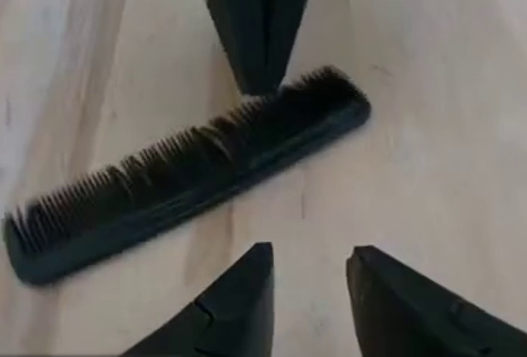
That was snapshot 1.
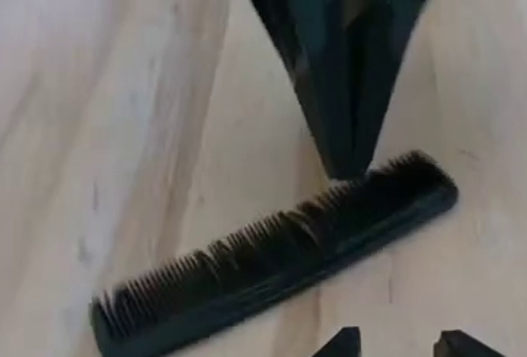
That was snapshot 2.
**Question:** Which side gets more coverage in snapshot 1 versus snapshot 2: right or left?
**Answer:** right

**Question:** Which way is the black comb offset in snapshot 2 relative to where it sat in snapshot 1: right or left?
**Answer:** right

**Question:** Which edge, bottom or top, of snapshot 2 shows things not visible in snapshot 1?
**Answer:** top

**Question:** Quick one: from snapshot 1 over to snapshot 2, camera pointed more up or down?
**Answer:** up

